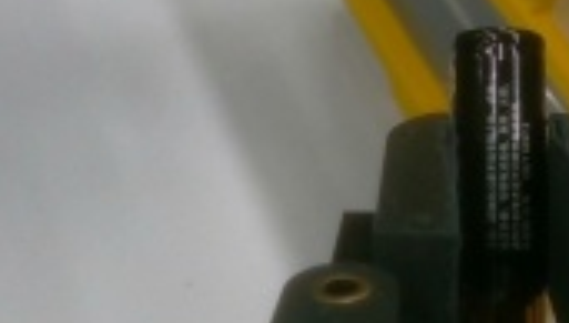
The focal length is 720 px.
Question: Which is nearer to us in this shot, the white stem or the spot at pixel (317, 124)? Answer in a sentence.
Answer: There isn't a white stem in this view.

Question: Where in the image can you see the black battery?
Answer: (497, 188)

